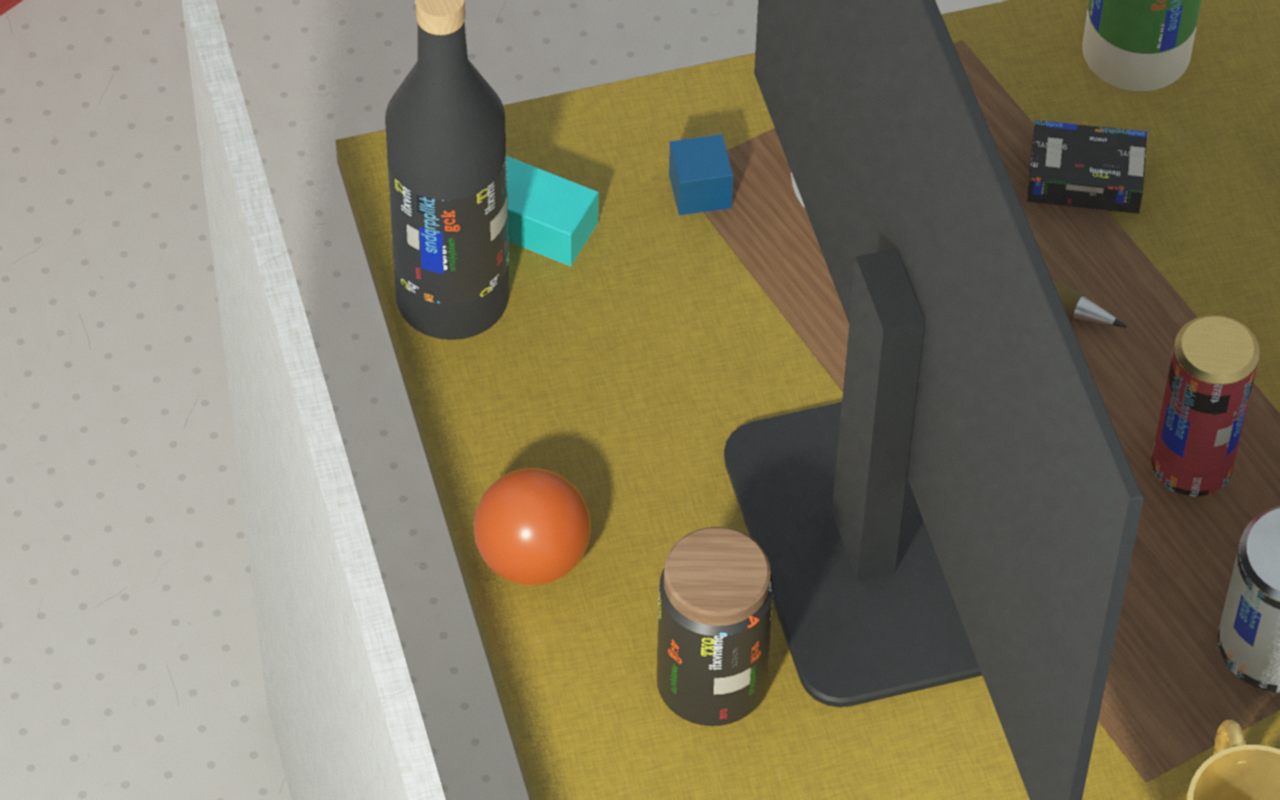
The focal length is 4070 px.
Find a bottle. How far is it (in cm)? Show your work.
Pixel: (447, 184)
Edge pixels: (388, 171), (506, 168)
Span in the image = √((506 - 388)² + (171 - 168)²) = 118 px
Physical span ≈ 7.5 cm
Distance from the camera = focal length · physical span / span in the image = 4070 · 7.5 / 118 = 258.7 cm
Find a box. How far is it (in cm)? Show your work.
Pixel: (1087, 166)
Edge pixels: (1031, 160), (1144, 172)
Span in the image = √((1144 - 1031)² + (172 - 160)²) = 114 px
Physical span ≈ 7.7 cm
Distance from the camera = focal length · physical span / span in the image = 4070 · 7.7 / 114 = 274.9 cm
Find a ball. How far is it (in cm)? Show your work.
Pixel: (532, 526)
Edge pixels: (480, 500), (584, 552)
Span in the image = √((584 - 480)² + (552 - 500)²) = 116 px
Physical span ≈ 7.3 cm
Distance from the camera = focal length · physical span / span in the image = 4070 · 7.3 / 116 = 256.1 cm
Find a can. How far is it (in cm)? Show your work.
Pixel: (1204, 405)
Edge pixels: (1163, 397), (1245, 414)
Span in the image = √((1245 - 1163)² + (414 - 397)²) = 84 px
Physical span ≈ 5.2 cm
Distance from the camera = focal length · physical span / span in the image = 4070 · 5.2 / 84 = 252.0 cm
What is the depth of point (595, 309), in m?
2.71
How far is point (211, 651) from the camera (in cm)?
341.0
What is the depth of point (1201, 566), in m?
2.60
